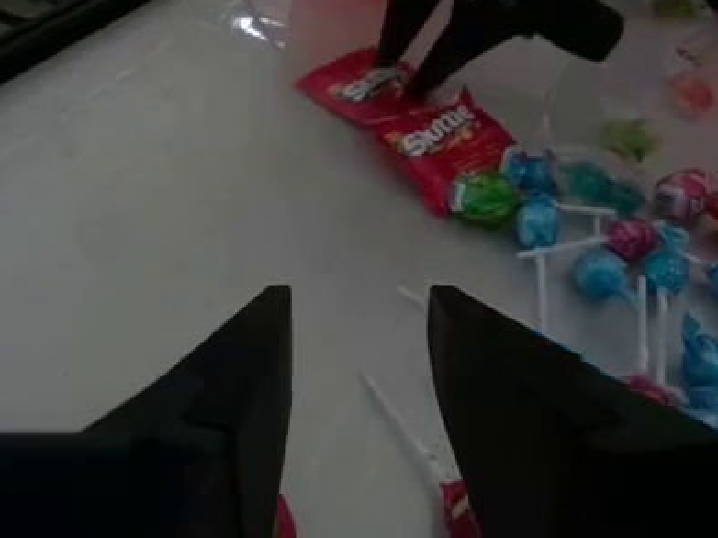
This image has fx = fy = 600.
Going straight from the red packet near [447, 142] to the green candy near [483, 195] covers 4.8 centimetres.
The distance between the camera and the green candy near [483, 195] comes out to 28.8 centimetres.
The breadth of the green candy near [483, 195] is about 3.4 centimetres.
